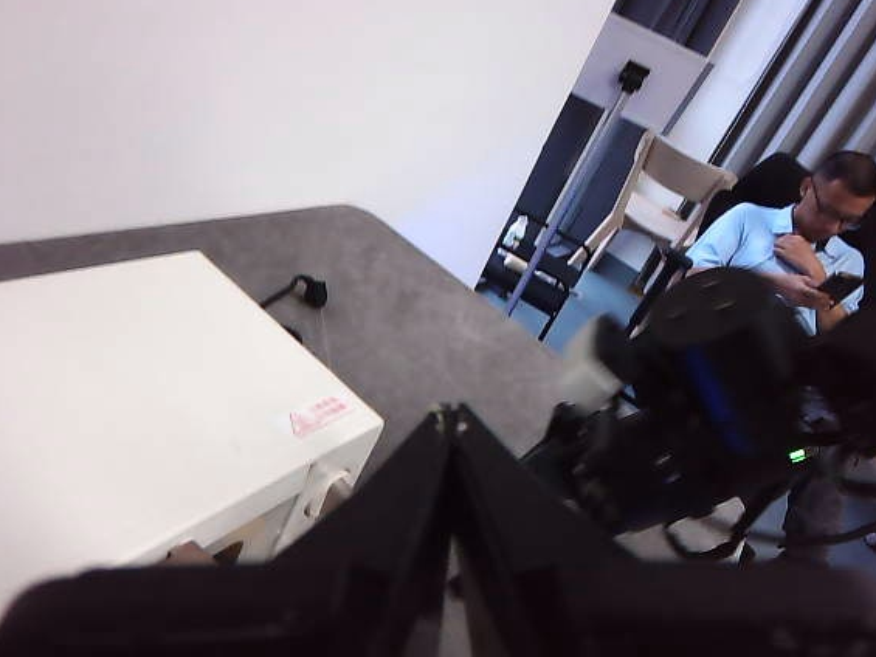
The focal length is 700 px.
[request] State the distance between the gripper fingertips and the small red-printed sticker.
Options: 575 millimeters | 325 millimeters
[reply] 325 millimeters
